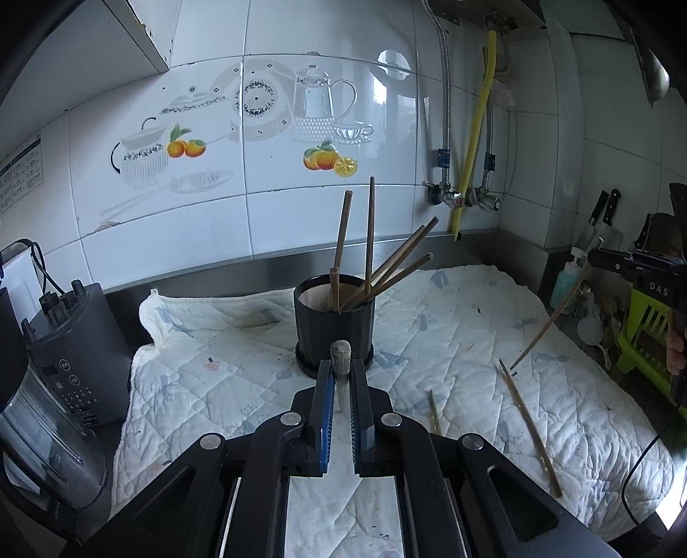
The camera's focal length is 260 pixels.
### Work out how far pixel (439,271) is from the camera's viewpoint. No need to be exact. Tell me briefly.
Pixel (439,271) has a depth from the camera of 56 centimetres.

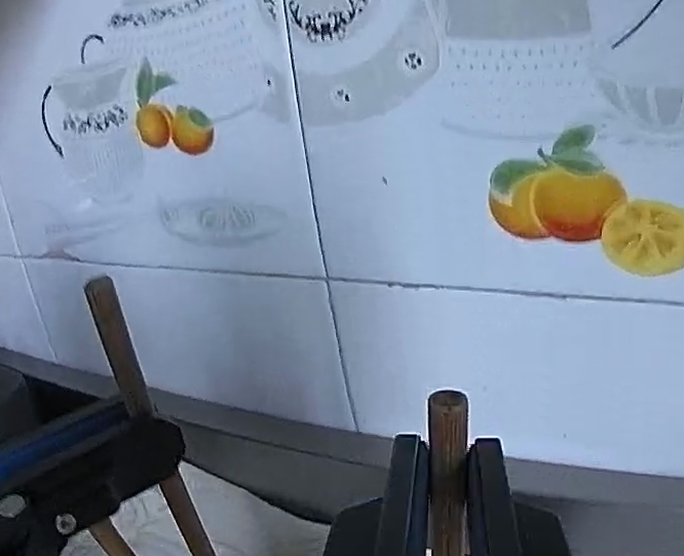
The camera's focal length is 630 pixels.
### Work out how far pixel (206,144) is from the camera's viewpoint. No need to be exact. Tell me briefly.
Pixel (206,144) has a depth from the camera of 36 centimetres.

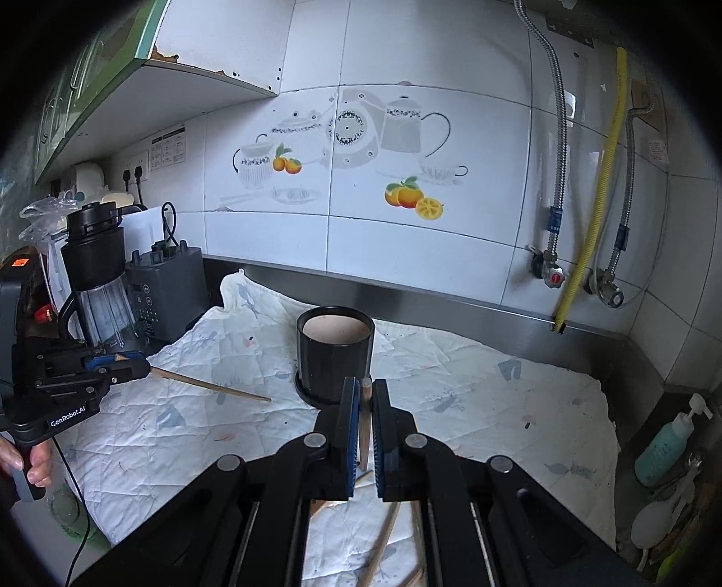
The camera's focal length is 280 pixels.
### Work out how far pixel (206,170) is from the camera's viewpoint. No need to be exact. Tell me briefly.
Pixel (206,170) has a depth from the camera of 51 centimetres.

